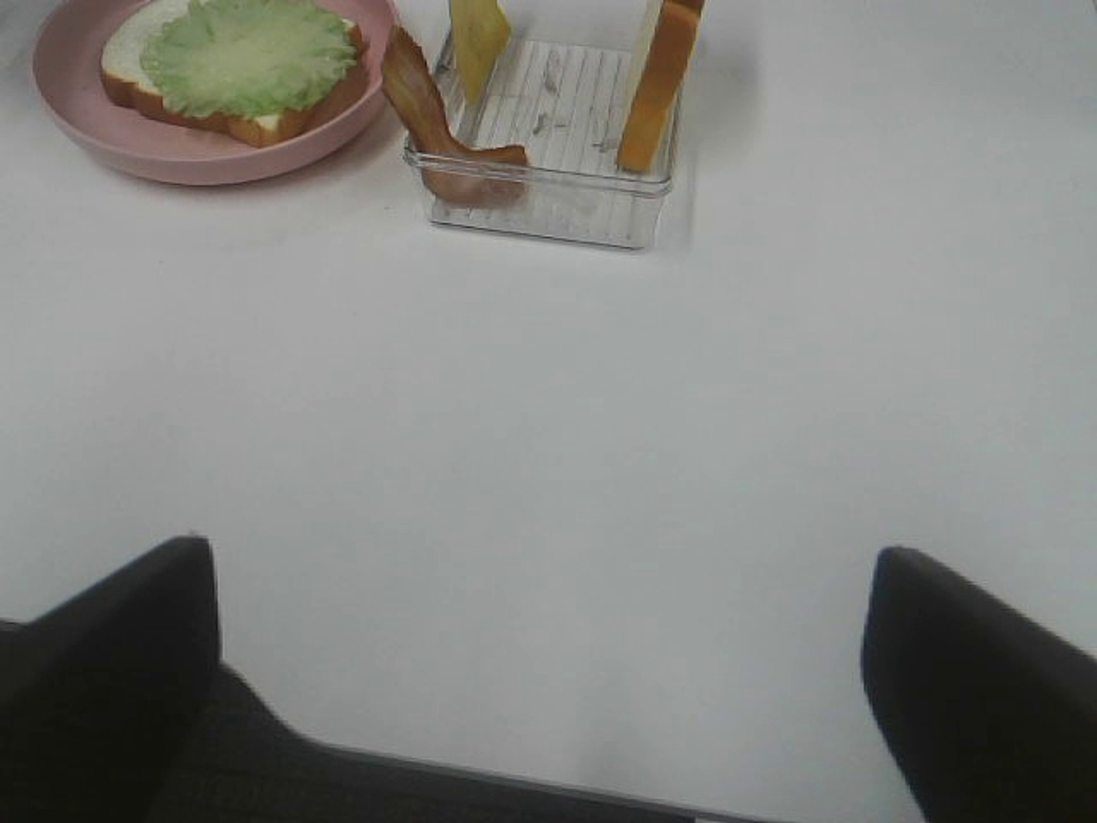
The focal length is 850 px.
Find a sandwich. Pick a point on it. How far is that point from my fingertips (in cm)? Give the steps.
Where the fingertips would meet: at (551, 603), depth ≈ 12.0 cm
Sandwich: at (261, 72), depth ≈ 47.5 cm
Ahead = object depth − fingertip depth = 47.5 − 12.0 = 35.5 cm
Right of the fingertips ≈ -15.9 cm
Down from the fingertips ≈ -20.1 cm
Total distance = √(ahead² + right² + down²) = √(35.5² + (-15.9)² + (-20.1)²) = 43.8 cm
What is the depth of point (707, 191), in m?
0.474
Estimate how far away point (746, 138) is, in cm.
49.9
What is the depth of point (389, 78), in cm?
39.8
